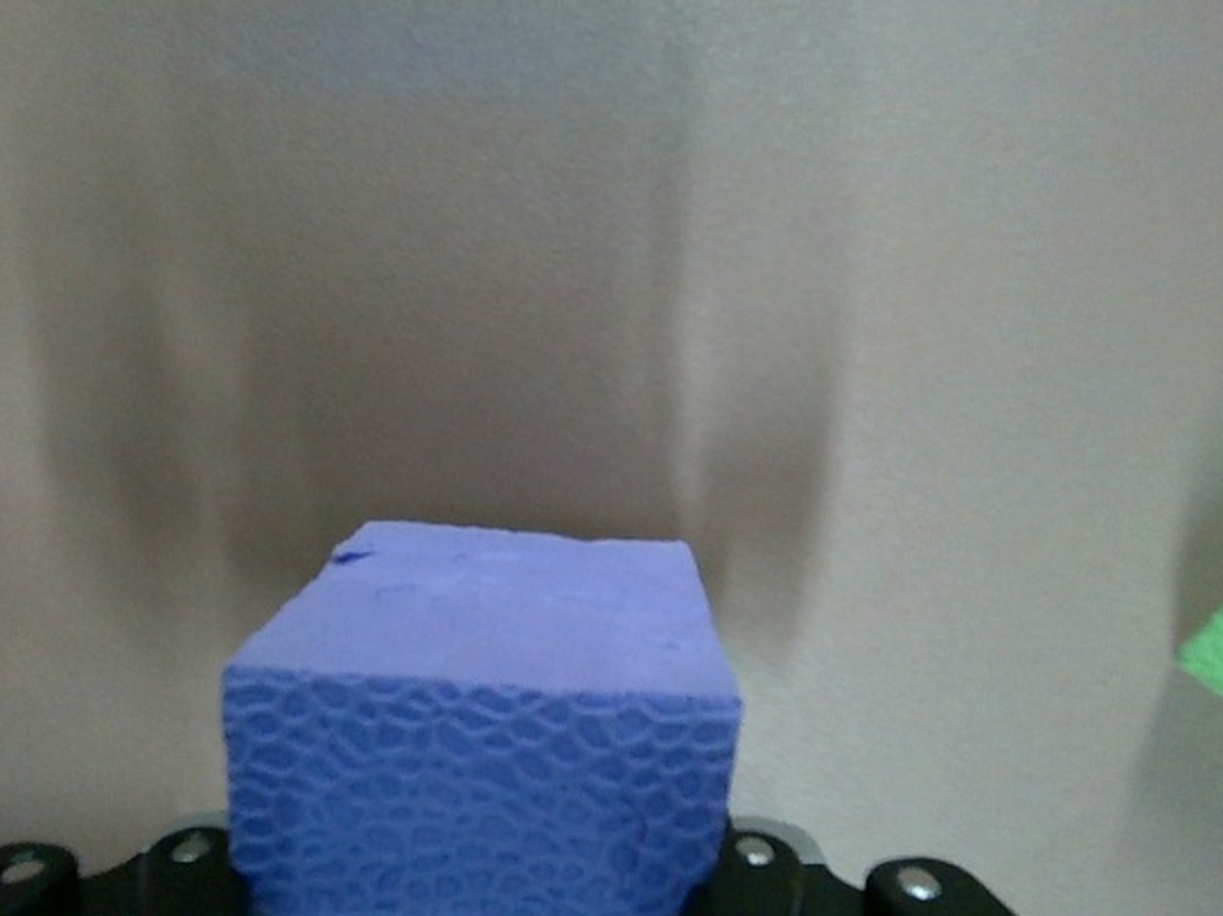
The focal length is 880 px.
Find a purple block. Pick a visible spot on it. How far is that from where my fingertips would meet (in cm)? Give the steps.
Where the fingertips would meet: at (504, 798), depth: about 16.4 cm
Purple block: at (486, 718), depth: about 10.3 cm
Ahead = object depth - fingertip depth = 10.3 - 16.4 = -6.1 cm
Right of the fingertips: about 0.2 cm
Down from the fingertips: about -3.3 cm
Distance = sqrt(ahead^2 + right^2 + down^2) = sqrt((-6.1)^2 + 0.2^2 + (-3.3)^2) = 6.9 cm
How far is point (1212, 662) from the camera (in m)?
0.159
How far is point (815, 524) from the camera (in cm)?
16.2
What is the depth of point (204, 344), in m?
0.159
